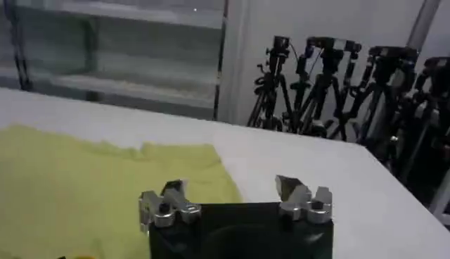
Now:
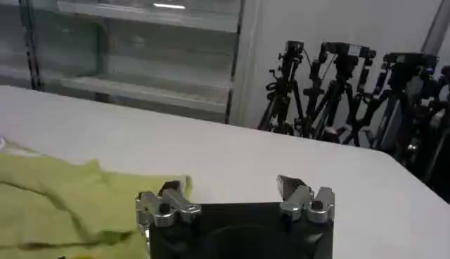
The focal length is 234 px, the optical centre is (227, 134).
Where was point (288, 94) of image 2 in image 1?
[275, 89]
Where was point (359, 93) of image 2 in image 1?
[346, 87]
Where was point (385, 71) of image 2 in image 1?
[371, 64]
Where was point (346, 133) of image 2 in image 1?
[333, 126]
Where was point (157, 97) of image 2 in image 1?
[146, 94]
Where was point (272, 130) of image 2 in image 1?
[261, 125]
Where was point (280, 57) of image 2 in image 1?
[268, 52]
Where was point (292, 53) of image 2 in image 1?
[278, 49]
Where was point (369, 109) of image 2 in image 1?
[356, 102]
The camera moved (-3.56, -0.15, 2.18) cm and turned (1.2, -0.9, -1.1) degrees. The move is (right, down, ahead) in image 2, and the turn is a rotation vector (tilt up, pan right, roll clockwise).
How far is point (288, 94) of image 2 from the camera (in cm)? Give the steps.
Same point in image 1: (275, 89)
Lens distortion: small
Corrected for the turn = (275, 89) rotated by (-1.2, 0.9, 1.1) degrees = (279, 95)
Shift in x = 279 - 288 = -9 px, too small to triangulate
Estimated depth ≈ 107.3 cm
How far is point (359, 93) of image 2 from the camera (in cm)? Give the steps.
Same point in image 1: (346, 87)
Lens distortion: small
Corrected for the turn = (346, 87) rotated by (-1.2, 0.9, 1.1) degrees = (351, 94)
Shift in x = 351 - 359 = -8 px, too small to triangulate
Estimated depth ≈ 121.9 cm
